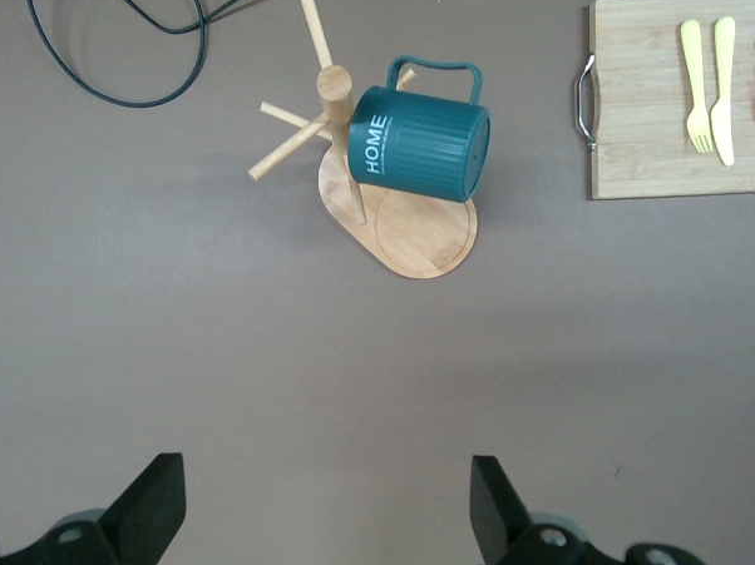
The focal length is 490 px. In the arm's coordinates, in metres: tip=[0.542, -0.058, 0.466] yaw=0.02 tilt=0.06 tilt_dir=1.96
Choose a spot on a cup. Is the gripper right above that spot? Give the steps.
Cup: pixel (419, 145)
Where the gripper would land: (358, 337)
Gap right in the picture: about 0.054 m
Gap up in the picture: about 0.173 m
Picture right, in the arm's axes = (cos(yaw), sin(yaw)) = (cos(0.02), sin(0.02)) = (1.000, 0.020)
Picture up, in the arm's axes = (-sin(yaw), cos(yaw)) = (-0.020, 1.000)
Move = gap right * picture right + gap up * picture up = 0.054 * (1.000, 0.020) + 0.173 * (-0.020, 1.000) = (0.051, 0.174) m
New position = tip + move = (0.542, -0.058) + (0.051, 0.174) = (0.593, 0.116) m
Distance to move = sqrt(0.051^2 + 0.174^2) = 0.181 m
Lined up (within 0.02 m)? 0.181 >= 0.02, so no
